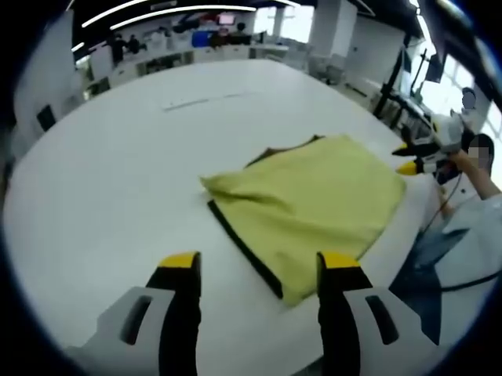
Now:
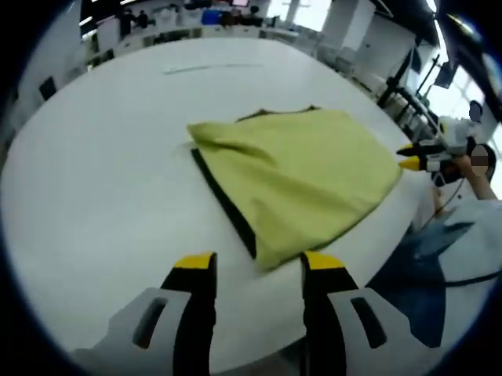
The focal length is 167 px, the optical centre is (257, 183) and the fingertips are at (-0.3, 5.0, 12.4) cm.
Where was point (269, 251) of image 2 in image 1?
[293, 292]
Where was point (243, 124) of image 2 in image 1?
[253, 169]
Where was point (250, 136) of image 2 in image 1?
[262, 183]
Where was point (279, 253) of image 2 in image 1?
[300, 292]
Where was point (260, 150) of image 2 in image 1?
[274, 197]
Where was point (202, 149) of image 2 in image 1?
[218, 200]
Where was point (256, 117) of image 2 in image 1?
[264, 160]
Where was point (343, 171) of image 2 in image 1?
[351, 203]
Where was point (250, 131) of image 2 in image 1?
[261, 177]
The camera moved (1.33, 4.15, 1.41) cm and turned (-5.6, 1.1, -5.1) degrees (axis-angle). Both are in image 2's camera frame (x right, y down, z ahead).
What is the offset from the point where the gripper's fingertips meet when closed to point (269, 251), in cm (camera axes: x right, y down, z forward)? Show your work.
Match in image 1: (293, 292)
Lens distortion: too large to triangulate
Depth: about 14.0 cm
Right of the camera: about 1.1 cm
Down from the camera: about 6.0 cm
From the fingertips = (right, down, depth) - fingertips = (1.1, 6.0, 14.0) - (-0.3, 5.0, 12.4) = (1.4, 1.0, 1.6) cm
If I closed now, would that point be between the fingertips? no
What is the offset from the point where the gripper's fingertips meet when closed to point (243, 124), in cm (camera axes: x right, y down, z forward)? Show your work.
Match in image 1: (253, 169)
Lens distortion: too large to triangulate
Depth: about 23.2 cm
Right of the camera: about -2.0 cm
Down from the camera: about -8.7 cm
From the fingertips = (right, down, depth) - fingertips = (-2.0, -8.7, 23.2) - (-0.3, 5.0, 12.4) = (-1.7, -13.7, 10.8) cm
If I closed now, would that point be between the fingertips? no
